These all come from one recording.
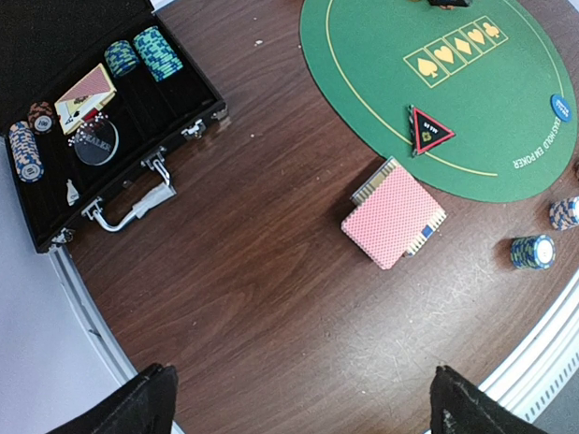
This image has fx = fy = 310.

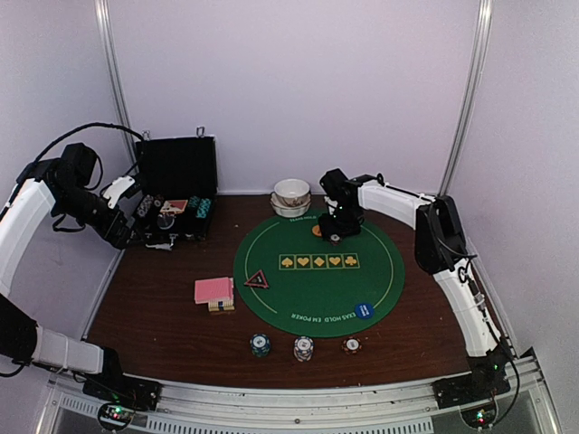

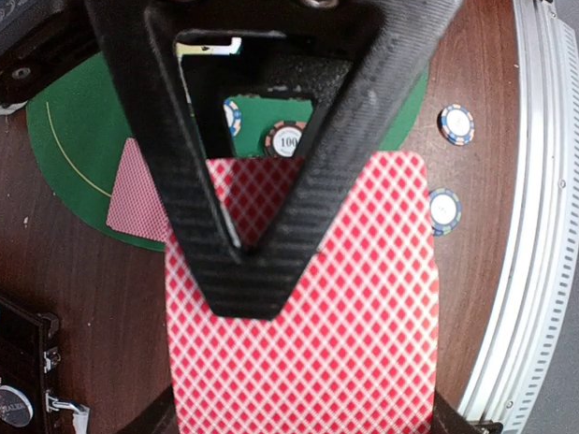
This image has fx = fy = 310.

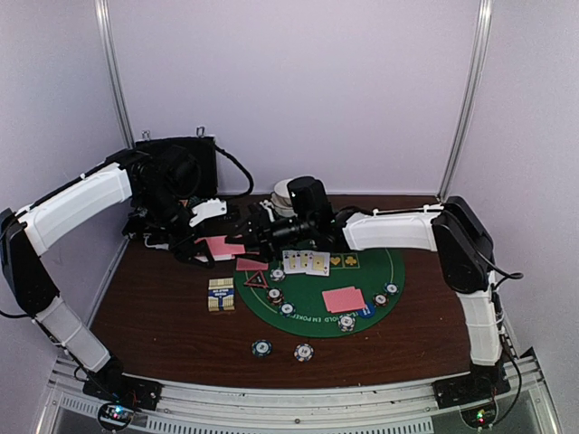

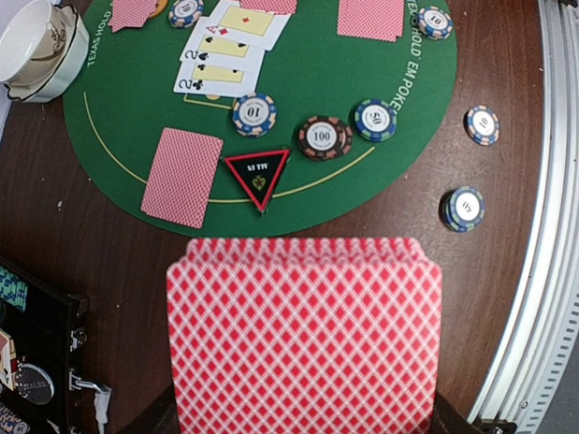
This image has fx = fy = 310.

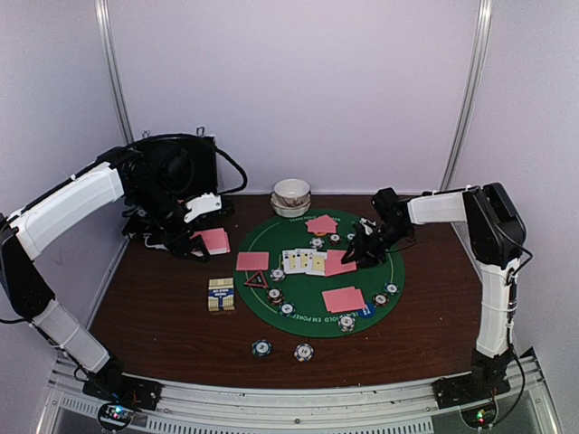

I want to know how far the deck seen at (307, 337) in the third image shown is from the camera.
Somewhere near 2.5 inches.

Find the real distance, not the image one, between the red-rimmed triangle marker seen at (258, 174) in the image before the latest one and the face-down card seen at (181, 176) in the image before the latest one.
approx 3.1 inches

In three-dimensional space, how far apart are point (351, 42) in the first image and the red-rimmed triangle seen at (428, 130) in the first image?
It's about 6.2 inches.

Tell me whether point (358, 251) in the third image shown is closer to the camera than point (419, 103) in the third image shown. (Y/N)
Y

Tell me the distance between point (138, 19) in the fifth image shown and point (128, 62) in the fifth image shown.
approx 2.4 inches

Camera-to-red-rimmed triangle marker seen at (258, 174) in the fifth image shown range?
The red-rimmed triangle marker seen at (258, 174) in the fifth image shown sits about 11.0 inches away.

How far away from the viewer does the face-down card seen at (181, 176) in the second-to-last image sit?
Its depth is about 11.6 inches.

